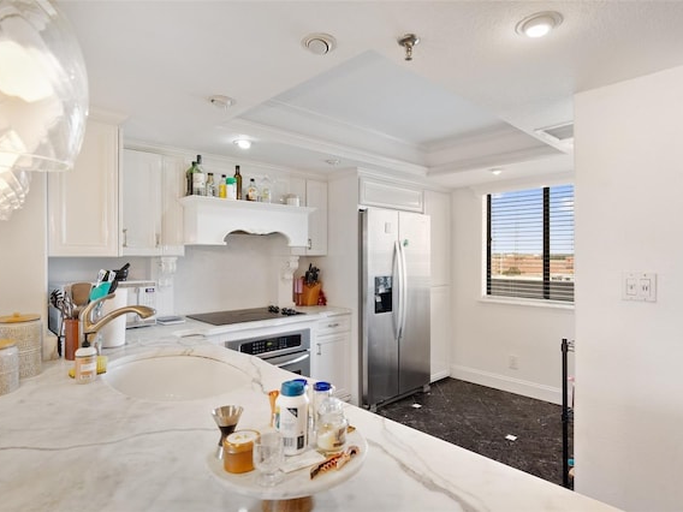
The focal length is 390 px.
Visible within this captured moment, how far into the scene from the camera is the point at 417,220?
3.75 metres

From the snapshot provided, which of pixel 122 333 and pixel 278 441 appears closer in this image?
pixel 278 441

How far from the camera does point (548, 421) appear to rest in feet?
10.4

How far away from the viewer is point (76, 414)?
1.19 m

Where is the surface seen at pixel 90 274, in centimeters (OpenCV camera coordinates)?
(-170, 13, 267)

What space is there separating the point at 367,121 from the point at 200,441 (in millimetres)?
2710

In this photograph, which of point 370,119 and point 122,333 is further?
point 370,119

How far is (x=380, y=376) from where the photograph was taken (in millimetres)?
3419

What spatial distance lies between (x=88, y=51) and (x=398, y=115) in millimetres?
2090

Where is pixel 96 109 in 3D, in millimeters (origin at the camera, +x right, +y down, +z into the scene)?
(-1275, -762, 2046)

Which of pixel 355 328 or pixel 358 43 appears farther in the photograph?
pixel 355 328

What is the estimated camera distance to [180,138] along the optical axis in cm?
263

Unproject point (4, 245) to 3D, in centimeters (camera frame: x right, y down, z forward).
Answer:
(-150, -5, 176)

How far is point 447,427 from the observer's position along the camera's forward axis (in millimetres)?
3057

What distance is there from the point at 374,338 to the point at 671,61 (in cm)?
261

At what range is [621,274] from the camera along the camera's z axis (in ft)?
5.66

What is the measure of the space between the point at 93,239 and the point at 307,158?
161 cm

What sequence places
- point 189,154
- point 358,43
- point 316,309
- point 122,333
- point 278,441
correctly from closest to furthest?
point 278,441
point 358,43
point 122,333
point 189,154
point 316,309

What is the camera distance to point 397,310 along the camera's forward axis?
3.55m

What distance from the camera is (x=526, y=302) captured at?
3772 mm

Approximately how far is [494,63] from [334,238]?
2251 millimetres

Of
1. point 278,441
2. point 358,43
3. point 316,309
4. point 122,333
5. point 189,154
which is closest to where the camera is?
point 278,441

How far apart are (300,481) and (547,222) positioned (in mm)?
3738
